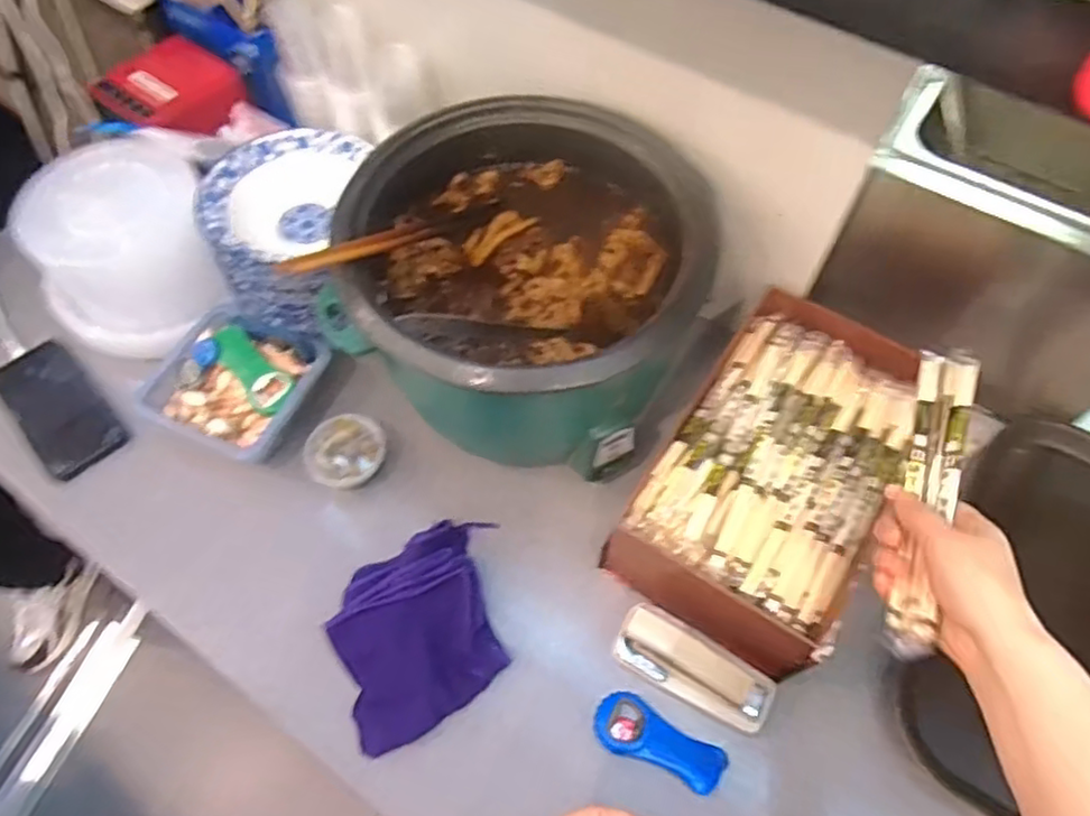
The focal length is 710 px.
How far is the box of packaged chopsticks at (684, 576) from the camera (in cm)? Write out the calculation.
Endpoints: (879, 334), (698, 632)
Physical size ≈ 31.0 cm
Size in pixels = √((879 - 698)² + (632 - 334)²) = 349 px
Distance from the camera = focal length × physical size / size in pixels = 710 × 31.0 / 349 = 63.1 cm
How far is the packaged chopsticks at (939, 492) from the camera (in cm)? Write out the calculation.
Endpoints: (953, 350), (902, 659)
Physical size ≈ 21.2 cm
Size in pixels = √((953 - 902)² + (659 - 350)²) = 313 px
Distance from the camera = focal length × physical size / size in pixels = 710 × 21.2 / 313 = 48.1 cm
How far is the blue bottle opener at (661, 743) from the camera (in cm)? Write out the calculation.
Endpoints: (596, 707), (718, 784)
Physical size ≈ 11.5 cm
Size in pixels = √((718 - 596)² + (784 - 707)²) = 144 px
Distance from the camera = focal length × physical size / size in pixels = 710 × 11.5 / 144 = 56.7 cm
